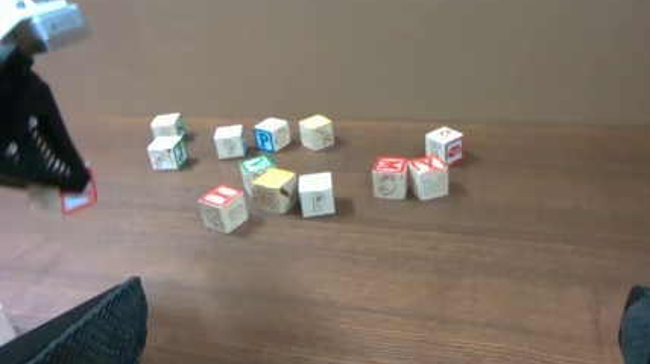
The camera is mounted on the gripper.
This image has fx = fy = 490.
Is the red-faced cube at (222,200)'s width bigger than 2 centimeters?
yep
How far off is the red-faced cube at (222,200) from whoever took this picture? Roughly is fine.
approximately 44 centimeters
